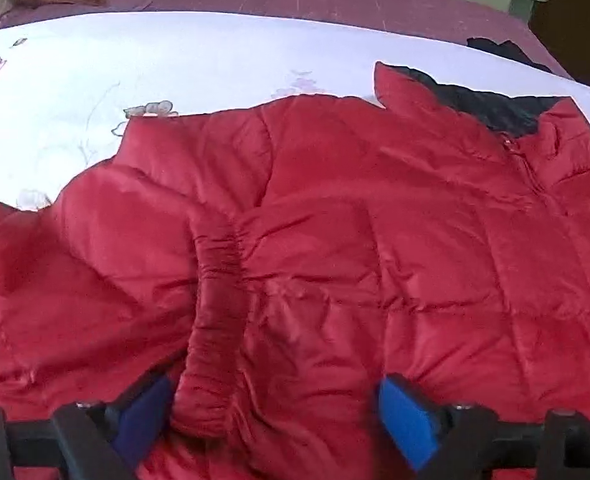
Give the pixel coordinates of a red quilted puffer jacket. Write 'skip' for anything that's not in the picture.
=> 381,238
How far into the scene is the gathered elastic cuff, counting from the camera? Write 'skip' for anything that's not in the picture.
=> The gathered elastic cuff lies at roughly 145 mm from the camera.
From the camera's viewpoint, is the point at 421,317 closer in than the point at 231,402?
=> no
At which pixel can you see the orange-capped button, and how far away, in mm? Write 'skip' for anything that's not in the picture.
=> skip
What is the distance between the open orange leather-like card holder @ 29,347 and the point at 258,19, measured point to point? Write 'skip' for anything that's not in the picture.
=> skip
